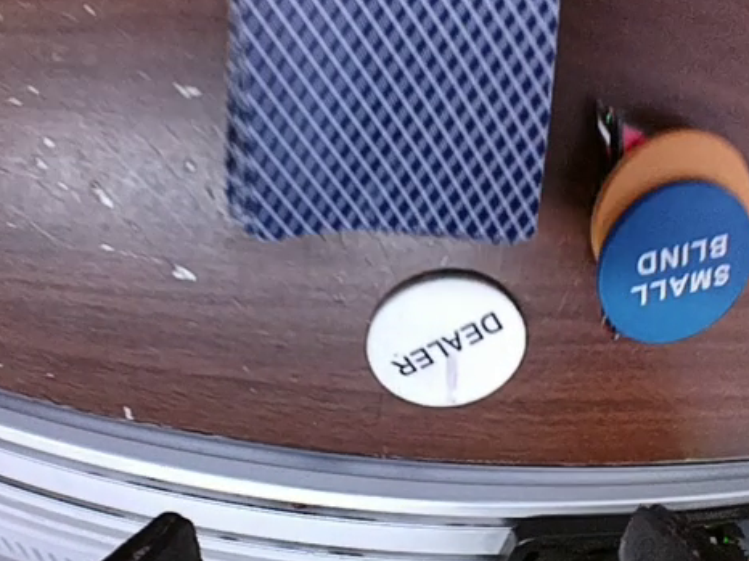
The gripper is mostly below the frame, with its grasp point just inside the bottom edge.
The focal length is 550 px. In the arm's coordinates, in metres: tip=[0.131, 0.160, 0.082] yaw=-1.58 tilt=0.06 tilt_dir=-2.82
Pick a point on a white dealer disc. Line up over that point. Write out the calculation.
White dealer disc: pixel (446, 344)
Going straight down, the gripper lands at: (405, 330)
Offset right in the picture ~ 0.012 m
Offset up in the picture ~ -0.005 m
Picture right, in the arm's axes = (cos(yaw), sin(yaw)) = (cos(-1.58), sin(-1.58)) = (-0.009, -1.000)
Picture up, in the arm's axes = (-sin(yaw), cos(yaw)) = (1.000, -0.009)
Move = offset right * picture right + offset up * picture up = 0.012 * (-0.009, -1.000) + (-0.005) * (1.000, -0.009) = (-0.005, -0.012) m
Goal = tip + move = (0.131, 0.160) + (-0.005, -0.012) = (0.126, 0.148) m
Distance to move = sqrt((-0.005)**2 + (-0.012)**2) = 0.013 m
Lined up to begin with (within 0.02 m)? 0.013 < 0.02, so yes
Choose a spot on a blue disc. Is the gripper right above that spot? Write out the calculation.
Blue disc: pixel (677, 256)
Going straight down, the gripper lands at: (405, 330)
Offset right in the picture ~ 0.072 m
Offset up in the picture ~ 0.030 m
Picture right, in the arm's axes = (cos(yaw), sin(yaw)) = (cos(-1.58), sin(-1.58)) = (-0.009, -1.000)
Picture up, in the arm's axes = (-sin(yaw), cos(yaw)) = (1.000, -0.009)
Move = offset right * picture right + offset up * picture up = 0.072 * (-0.009, -1.000) + 0.030 * (1.000, -0.009) = (0.029, -0.072) m
Goal = tip + move = (0.131, 0.160) + (0.029, -0.072) = (0.160, 0.088) m
Distance to move = sqrt(0.029**2 + (-0.072)**2) = 0.078 m
Lined up (within 0.02 m)? 0.078 >= 0.02, so no
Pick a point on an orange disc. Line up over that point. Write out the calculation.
Orange disc: pixel (680, 155)
Going straight down, the gripper lands at: (405, 330)
Offset right in the picture ~ 0.070 m
Offset up in the picture ~ 0.057 m
Picture right, in the arm's axes = (cos(yaw), sin(yaw)) = (cos(-1.58), sin(-1.58)) = (-0.009, -1.000)
Picture up, in the arm's axes = (-sin(yaw), cos(yaw)) = (1.000, -0.009)
Move = offset right * picture right + offset up * picture up = 0.070 * (-0.009, -1.000) + 0.057 * (1.000, -0.009) = (0.056, -0.071) m
Goal = tip + move = (0.131, 0.160) + (0.056, -0.071) = (0.187, 0.089) m
Distance to move = sqrt(0.056**2 + (-0.071)**2) = 0.090 m
Lined up to begin with (within 0.02 m)? 0.090 >= 0.02, so no
